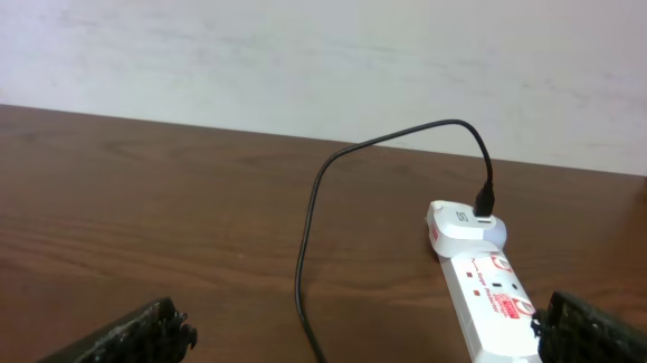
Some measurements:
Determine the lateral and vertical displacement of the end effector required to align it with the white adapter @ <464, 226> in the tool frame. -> right by 0.102 m; down by 0.096 m
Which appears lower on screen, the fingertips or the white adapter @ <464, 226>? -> the fingertips
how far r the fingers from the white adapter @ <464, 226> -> 0.269 m
